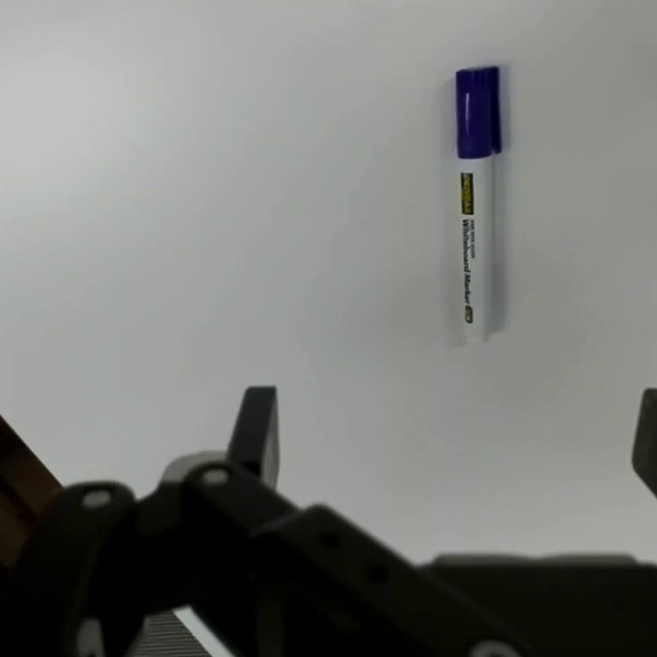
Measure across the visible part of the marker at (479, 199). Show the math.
True span ≈ 13.0 cm
Edge pixels: (478, 68), (481, 341)
Span in pixels = √((481 - 478)² + (341 - 68)²) = 273 px
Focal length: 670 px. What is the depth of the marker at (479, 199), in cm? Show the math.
Depth = focal length × true span / span in pixels = 670 × 13.0 / 273 = 31.9 cm
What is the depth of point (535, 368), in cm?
35.7
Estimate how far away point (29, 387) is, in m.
0.432
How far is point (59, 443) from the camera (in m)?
0.448
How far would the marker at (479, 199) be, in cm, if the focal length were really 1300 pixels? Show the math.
Depth = focal length × true span / span in pixels = 1300 × 13.0 / 273 = 61.9 cm
